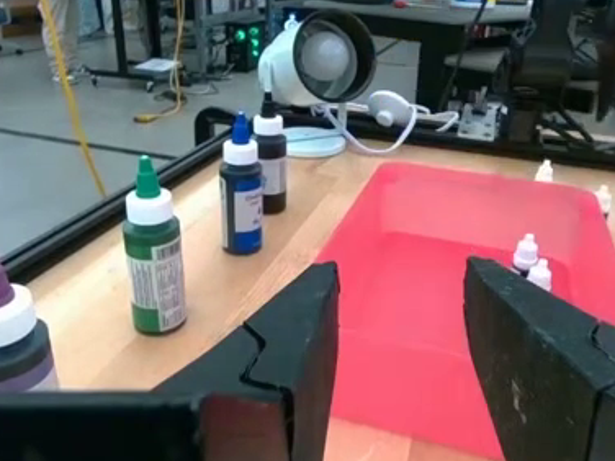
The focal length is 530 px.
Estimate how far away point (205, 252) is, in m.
0.45
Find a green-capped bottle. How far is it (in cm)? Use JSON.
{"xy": [152, 224], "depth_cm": 31.9}
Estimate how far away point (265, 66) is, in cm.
65.2
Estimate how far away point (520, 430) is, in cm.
7.8
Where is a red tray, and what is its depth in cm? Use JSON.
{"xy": [432, 216], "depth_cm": 47.1}
